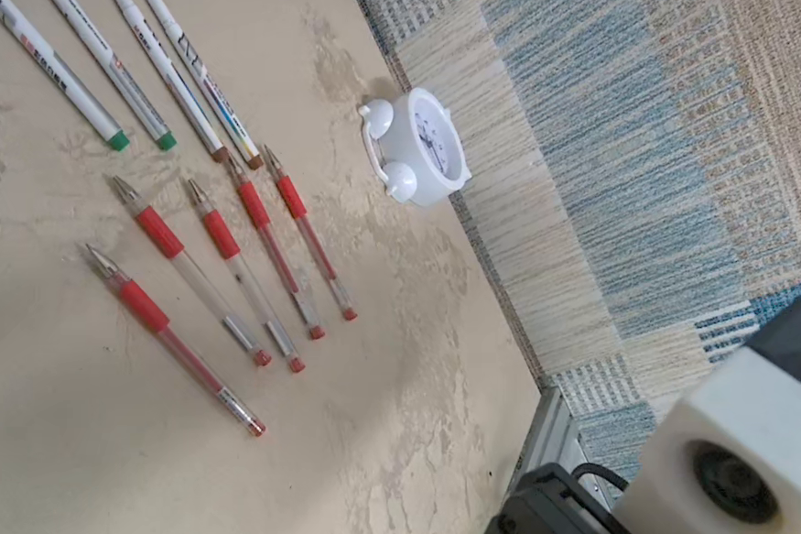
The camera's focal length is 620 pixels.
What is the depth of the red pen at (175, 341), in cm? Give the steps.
True size ≈ 13.9 cm
Edges: (84, 245), (262, 434)
Size in pixels = √((262 - 84)² + (434 - 245)²) = 260 px
Depth = focal length × true size / size in pixels = 620 × 13.9 / 260 = 33.1 cm
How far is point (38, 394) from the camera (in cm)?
28.6
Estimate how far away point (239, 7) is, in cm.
49.1
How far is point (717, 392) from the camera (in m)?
0.13
